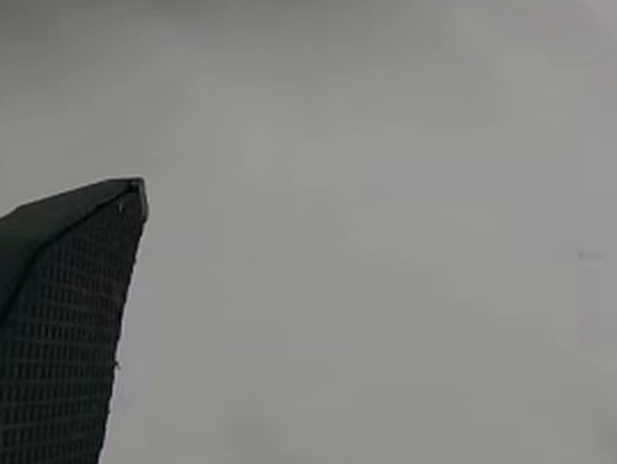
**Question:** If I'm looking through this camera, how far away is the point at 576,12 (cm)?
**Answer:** 32.9cm.

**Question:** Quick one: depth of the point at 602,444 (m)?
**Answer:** 0.225m.

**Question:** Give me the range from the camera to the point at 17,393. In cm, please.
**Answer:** 7.2cm.

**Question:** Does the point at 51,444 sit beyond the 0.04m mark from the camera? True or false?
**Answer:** True.

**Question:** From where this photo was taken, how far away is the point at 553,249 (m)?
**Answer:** 0.265m.

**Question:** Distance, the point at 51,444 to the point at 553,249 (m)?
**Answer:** 0.208m.

